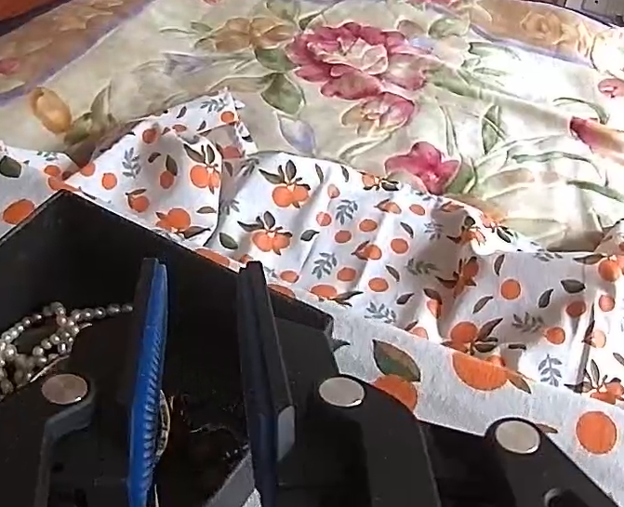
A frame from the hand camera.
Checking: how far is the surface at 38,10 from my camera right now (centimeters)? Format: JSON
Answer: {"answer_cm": 97.6}
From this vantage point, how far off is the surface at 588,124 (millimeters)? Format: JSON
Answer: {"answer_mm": 869}
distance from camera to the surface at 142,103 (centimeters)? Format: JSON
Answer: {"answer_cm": 83.5}
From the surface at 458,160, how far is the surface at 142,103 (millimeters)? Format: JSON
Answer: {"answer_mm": 483}
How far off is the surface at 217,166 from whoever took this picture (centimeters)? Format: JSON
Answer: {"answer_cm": 65.8}
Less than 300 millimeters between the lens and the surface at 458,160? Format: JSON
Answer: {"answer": false}
